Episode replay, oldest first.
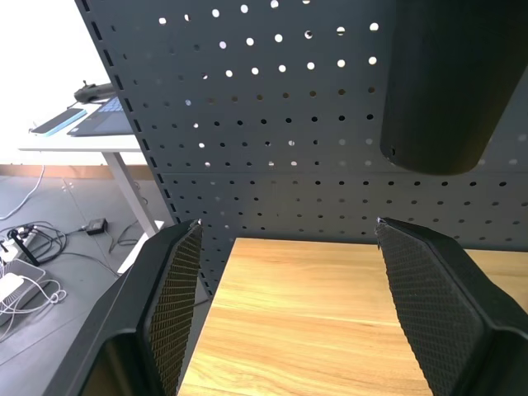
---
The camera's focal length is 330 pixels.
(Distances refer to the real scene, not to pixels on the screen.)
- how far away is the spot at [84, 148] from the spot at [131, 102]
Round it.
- roughly 0.61m
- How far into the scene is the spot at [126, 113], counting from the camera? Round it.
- roughly 0.36m
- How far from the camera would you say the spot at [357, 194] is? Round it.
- roughly 0.36m
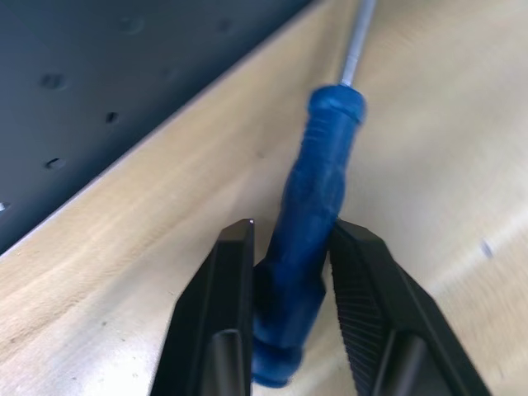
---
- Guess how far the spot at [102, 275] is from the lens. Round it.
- roughly 0.11m
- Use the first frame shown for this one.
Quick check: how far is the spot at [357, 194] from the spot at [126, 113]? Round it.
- roughly 0.27m
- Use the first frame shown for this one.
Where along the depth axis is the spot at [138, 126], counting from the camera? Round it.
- roughly 0.37m
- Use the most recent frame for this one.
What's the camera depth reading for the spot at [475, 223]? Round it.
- roughly 0.10m
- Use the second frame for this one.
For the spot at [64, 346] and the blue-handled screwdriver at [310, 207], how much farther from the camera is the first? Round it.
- roughly 0.02m
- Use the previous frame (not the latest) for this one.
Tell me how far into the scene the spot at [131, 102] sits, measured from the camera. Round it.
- roughly 0.35m
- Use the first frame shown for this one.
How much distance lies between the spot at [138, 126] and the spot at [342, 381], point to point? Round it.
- roughly 0.33m
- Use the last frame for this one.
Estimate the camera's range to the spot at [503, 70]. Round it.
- roughly 0.10m
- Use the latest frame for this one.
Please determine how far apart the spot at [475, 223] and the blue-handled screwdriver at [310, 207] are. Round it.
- roughly 0.06m
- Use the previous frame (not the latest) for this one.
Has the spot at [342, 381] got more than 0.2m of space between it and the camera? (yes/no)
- yes
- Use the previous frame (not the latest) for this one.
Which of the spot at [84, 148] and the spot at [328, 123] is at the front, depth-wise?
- the spot at [328, 123]
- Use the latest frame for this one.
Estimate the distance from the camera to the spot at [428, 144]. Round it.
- roughly 0.10m
